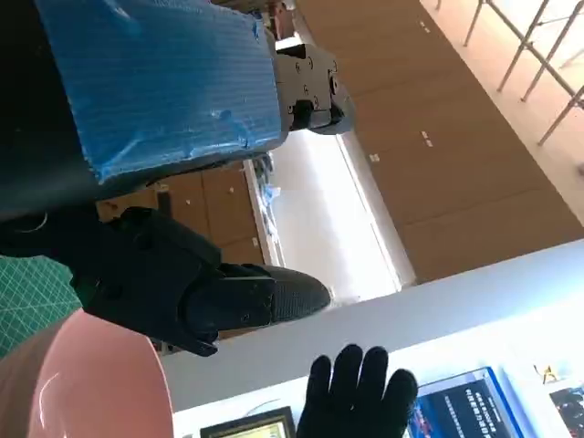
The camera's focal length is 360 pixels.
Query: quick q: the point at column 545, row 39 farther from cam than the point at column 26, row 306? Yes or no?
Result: Yes
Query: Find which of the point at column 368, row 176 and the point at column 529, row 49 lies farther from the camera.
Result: The point at column 529, row 49
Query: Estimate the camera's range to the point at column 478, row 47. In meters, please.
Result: 2.74 m
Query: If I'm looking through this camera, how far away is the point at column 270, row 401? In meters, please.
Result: 1.02 m
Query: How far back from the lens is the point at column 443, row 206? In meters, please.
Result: 1.88 m
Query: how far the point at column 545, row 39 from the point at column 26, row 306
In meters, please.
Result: 3.35 m
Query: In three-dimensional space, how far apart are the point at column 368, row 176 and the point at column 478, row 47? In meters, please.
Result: 1.60 m
